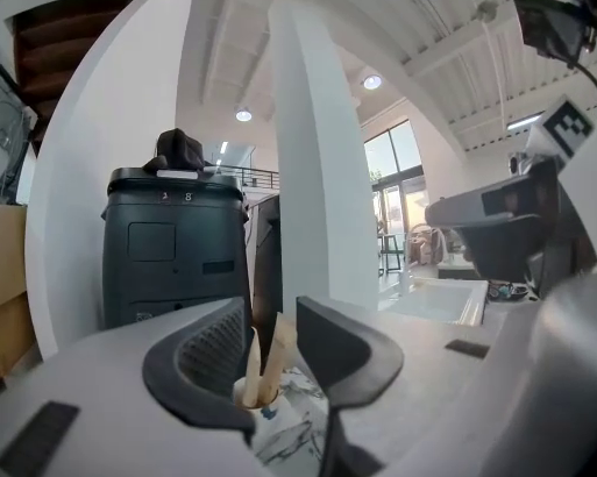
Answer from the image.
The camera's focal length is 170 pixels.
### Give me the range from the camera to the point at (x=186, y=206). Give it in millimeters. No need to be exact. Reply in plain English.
The range from the camera to the point at (x=186, y=206) is 500 mm.

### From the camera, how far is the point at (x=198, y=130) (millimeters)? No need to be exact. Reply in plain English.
The range from the camera to the point at (x=198, y=130) is 4723 mm.

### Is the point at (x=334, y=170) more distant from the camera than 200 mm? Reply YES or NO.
YES

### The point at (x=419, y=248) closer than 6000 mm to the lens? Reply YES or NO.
YES

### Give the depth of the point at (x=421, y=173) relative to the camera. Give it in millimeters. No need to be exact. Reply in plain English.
In this image, the depth of the point at (x=421, y=173) is roughly 4555 mm.

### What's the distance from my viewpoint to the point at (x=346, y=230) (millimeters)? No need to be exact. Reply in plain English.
By my estimate, the point at (x=346, y=230) is 445 mm from the camera.

